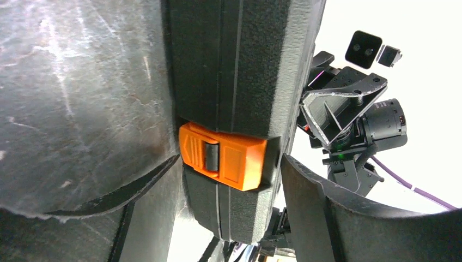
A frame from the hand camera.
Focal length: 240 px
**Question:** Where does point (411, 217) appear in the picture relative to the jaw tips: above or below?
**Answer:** Point (411, 217) appears below the jaw tips in the picture.

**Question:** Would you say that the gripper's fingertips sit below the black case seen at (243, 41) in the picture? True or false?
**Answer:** True.

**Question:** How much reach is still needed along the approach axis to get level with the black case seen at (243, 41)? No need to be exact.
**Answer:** Looks like 1 centimetre.

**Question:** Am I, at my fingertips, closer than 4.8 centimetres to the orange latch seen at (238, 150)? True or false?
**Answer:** True

